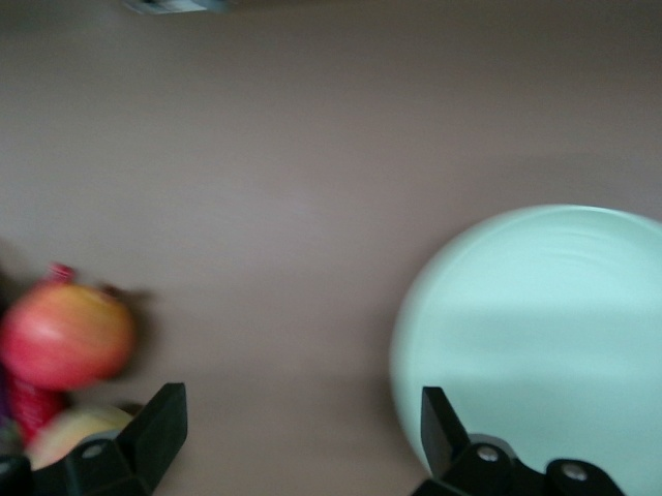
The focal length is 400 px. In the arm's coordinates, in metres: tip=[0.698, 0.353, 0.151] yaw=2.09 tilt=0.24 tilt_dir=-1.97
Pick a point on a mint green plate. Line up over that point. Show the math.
Mint green plate: pixel (538, 331)
Where the gripper would land: (346, 339)
Gap right in the image ≈ 0.141 m
Gap up in the image ≈ 0.007 m
Image right, in the arm's axes = (cos(yaw), sin(yaw)) = (cos(2.09), sin(2.09)) = (-0.496, 0.868)
Image up, in the arm's axes = (-sin(yaw), cos(yaw)) = (-0.868, -0.496)
Move = gap right × image right + gap up × image up = 0.141 × (-0.496, 0.868) + 0.007 × (-0.868, -0.496) = (-0.076, 0.119) m
Goal = tip + move = (0.698, 0.353) + (-0.076, 0.119) = (0.622, 0.472) m
Length of the move = √((-0.076)² + 0.119²) = 0.141 m
Lined up already (within 0.02 m)? 0.141 ≥ 0.02, so no
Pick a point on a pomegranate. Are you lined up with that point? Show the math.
Pomegranate: pixel (68, 336)
Where the gripper would land: (346, 339)
Gap right in the image ≈ -0.202 m
Gap up in the image ≈ 0.007 m
Image right, in the arm's axes = (cos(yaw), sin(yaw)) = (cos(2.09), sin(2.09)) = (-0.496, 0.868)
Image up, in the arm's axes = (-sin(yaw), cos(yaw)) = (-0.868, -0.496)
Move = gap right × image right + gap up × image up = -0.202 × (-0.496, 0.868) + 0.007 × (-0.868, -0.496) = (0.094, -0.179) m
Goal = tip + move = (0.698, 0.353) + (0.094, -0.179) = (0.792, 0.174) m
Length of the move = √(0.094² + (-0.179)²) = 0.202 m
Lined up (within 0.02 m)? 0.202 ≥ 0.02, so no
